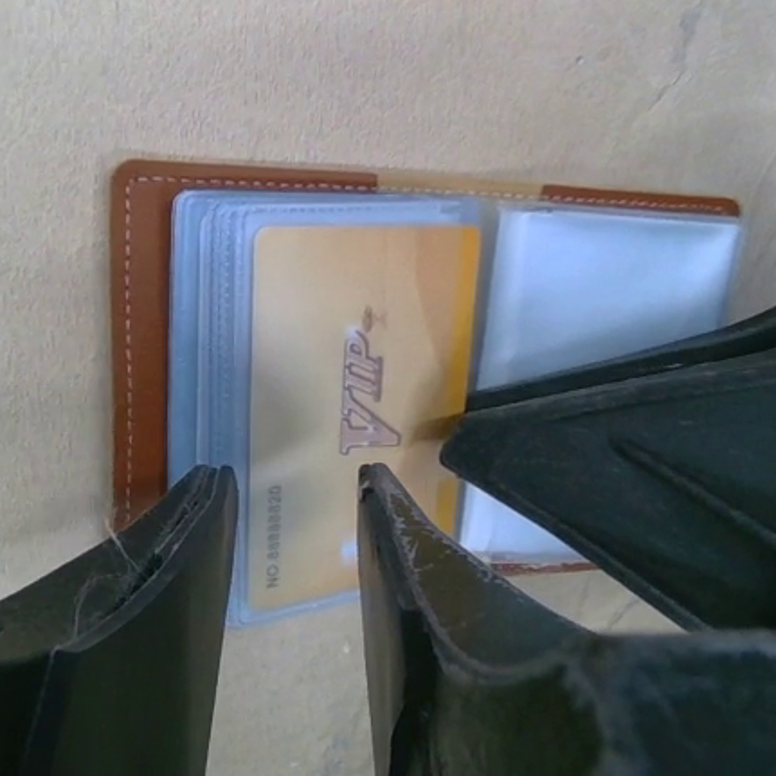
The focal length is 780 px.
In relation to the brown leather near <150, 182>, is the gold card near <362, 288> right or left in the image?
right
Does moving the gripper forward 4.3 inches result in the fingertips passing the brown leather near <150, 182>? True or false?
true
